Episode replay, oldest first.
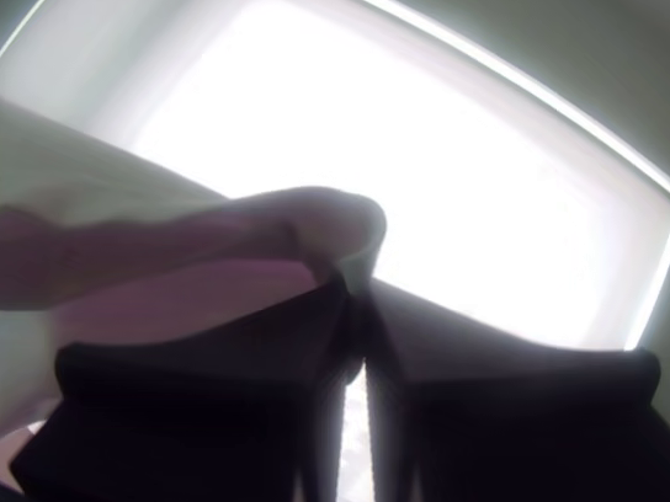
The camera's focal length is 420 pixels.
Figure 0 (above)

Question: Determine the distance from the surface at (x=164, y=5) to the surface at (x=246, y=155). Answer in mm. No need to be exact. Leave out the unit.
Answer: 477

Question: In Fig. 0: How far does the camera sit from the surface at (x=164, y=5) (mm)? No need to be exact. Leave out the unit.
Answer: 858

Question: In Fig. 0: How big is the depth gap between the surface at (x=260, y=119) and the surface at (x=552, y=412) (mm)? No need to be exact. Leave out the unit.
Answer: 786

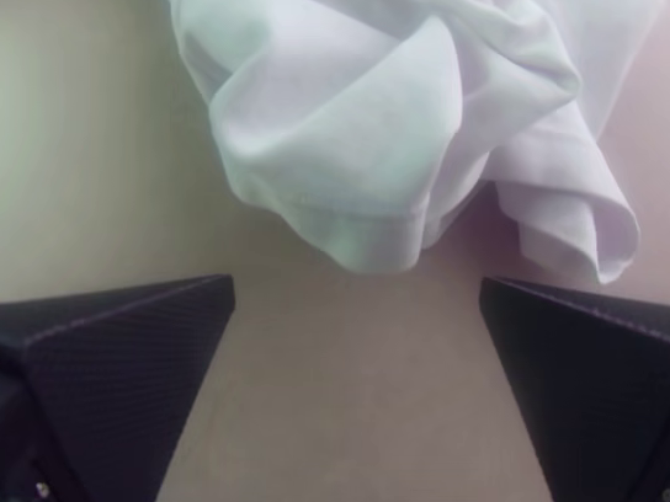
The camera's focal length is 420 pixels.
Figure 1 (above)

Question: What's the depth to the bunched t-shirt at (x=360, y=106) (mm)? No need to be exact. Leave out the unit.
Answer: 100

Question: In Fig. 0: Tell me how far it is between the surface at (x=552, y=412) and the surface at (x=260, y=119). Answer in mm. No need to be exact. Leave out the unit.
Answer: 854

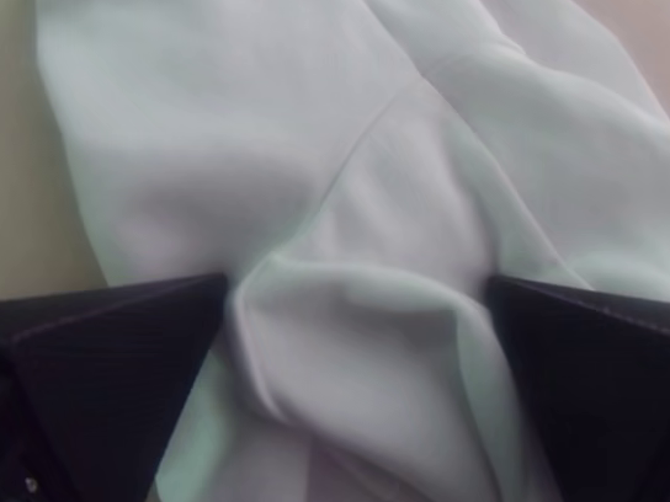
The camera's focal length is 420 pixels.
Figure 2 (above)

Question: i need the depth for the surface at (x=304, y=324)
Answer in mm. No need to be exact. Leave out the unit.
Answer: 96

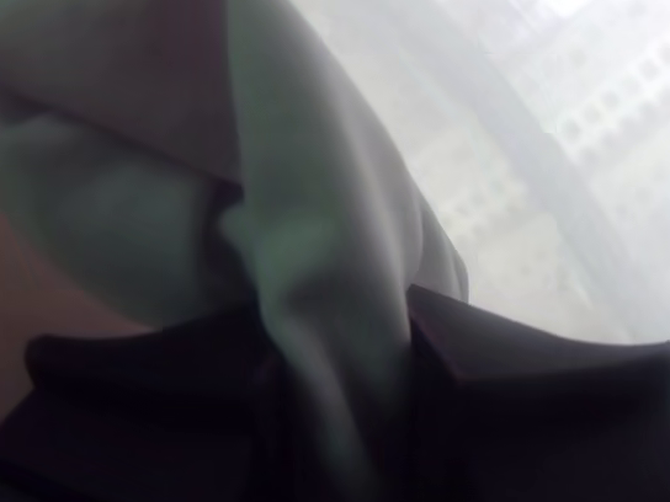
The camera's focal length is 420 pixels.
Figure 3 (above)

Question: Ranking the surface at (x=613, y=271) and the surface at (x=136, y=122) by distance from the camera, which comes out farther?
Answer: surface at (x=613, y=271)

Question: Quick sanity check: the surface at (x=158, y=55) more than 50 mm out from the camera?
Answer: yes

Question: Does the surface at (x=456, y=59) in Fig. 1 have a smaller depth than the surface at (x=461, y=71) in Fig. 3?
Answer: yes

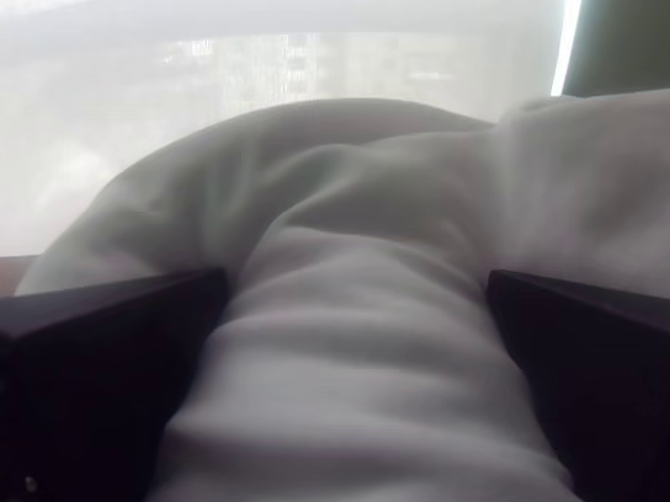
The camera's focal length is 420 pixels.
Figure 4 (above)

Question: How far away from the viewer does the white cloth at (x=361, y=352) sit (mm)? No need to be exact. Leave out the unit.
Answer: 81

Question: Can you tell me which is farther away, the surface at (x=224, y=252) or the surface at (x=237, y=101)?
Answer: surface at (x=237, y=101)

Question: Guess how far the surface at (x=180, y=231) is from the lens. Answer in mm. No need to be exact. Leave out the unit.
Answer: 104

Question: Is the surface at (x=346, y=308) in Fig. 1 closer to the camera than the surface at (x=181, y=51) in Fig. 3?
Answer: no

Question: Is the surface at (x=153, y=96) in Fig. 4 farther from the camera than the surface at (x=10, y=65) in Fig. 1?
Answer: yes

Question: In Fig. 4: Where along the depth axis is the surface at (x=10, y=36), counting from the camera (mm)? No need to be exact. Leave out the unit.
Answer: 331

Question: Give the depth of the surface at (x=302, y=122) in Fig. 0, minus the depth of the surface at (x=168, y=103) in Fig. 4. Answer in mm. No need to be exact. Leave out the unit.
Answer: 369

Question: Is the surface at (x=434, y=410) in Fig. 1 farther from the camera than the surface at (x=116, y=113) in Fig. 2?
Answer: yes

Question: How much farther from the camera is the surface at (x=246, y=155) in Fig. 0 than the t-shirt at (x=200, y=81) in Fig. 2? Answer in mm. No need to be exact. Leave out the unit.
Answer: 726

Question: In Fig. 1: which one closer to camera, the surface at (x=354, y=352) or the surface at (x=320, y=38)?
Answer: surface at (x=320, y=38)

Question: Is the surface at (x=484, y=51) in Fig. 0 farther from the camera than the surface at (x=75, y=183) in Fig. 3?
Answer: yes

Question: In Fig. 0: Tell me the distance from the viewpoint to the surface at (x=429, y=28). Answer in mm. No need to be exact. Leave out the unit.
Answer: 807

